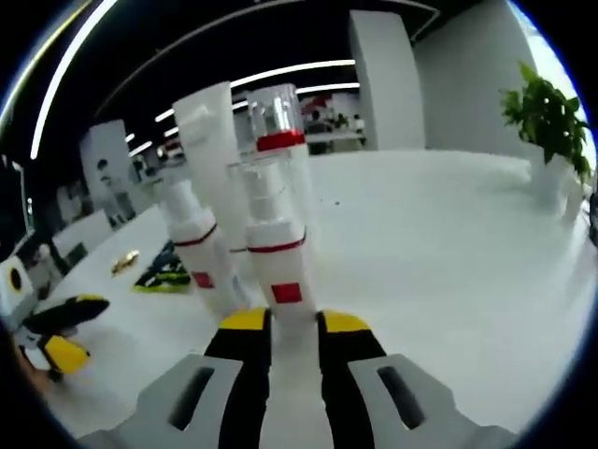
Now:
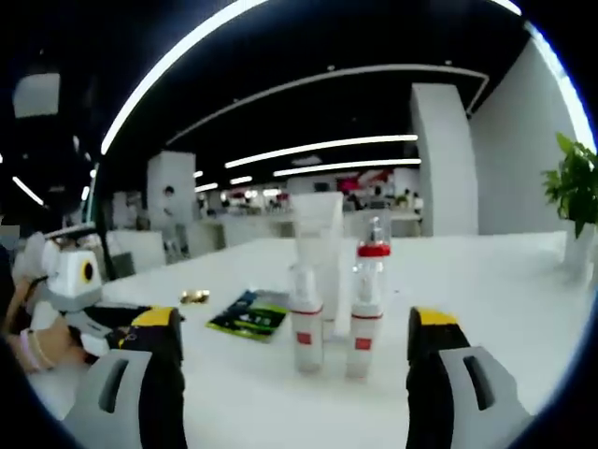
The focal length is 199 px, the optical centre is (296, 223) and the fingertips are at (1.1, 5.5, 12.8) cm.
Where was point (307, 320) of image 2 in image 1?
[196, 253]
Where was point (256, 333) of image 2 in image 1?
[177, 283]
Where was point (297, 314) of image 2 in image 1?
[181, 248]
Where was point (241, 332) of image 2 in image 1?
[162, 287]
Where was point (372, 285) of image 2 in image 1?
[273, 191]
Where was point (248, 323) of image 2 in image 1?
[168, 273]
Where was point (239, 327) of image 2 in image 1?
[161, 282]
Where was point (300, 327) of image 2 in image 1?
[192, 266]
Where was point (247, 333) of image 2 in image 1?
[167, 286]
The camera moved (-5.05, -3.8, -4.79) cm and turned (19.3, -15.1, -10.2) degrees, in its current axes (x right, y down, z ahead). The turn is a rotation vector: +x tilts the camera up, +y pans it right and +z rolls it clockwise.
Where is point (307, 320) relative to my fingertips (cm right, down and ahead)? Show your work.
Same point in image 1: (196, 253)
Lens distortion: too large to triangulate
Estimated depth ≈ 16.3 cm
Right of the camera ≈ 1.0 cm
Down from the camera ≈ 8.6 cm
Offset = (right, down, depth) - fingertips = (1.0, 8.6, 16.3) - (1.1, 5.5, 12.8) = (-0.1, 3.1, 3.5) cm
Between the fingers? no
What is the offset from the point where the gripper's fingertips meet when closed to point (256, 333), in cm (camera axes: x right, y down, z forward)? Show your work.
Same point in image 1: (177, 283)
Lens distortion: too large to triangulate
Estimated depth ≈ 25.3 cm
Right of the camera ≈ -5.8 cm
Down from the camera ≈ 15.9 cm
Offset = (right, down, depth) - fingertips = (-5.8, 15.9, 25.3) - (1.1, 5.5, 12.8) = (-6.9, 10.4, 12.5) cm
Between the fingers? no
